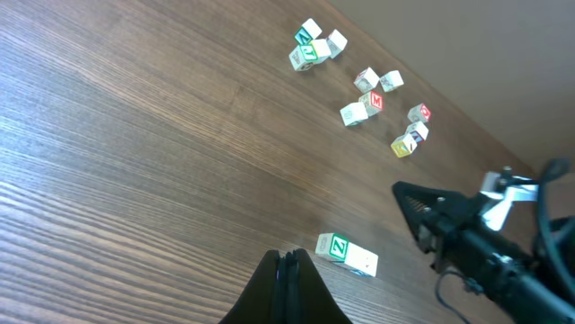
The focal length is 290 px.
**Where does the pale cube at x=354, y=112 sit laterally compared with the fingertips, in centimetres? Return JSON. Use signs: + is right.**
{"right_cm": 10.8}

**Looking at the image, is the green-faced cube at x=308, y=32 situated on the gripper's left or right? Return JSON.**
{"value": "right"}

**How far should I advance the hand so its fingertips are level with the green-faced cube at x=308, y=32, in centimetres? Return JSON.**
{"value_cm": 44.5}

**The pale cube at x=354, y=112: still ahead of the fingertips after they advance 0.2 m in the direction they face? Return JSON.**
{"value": true}

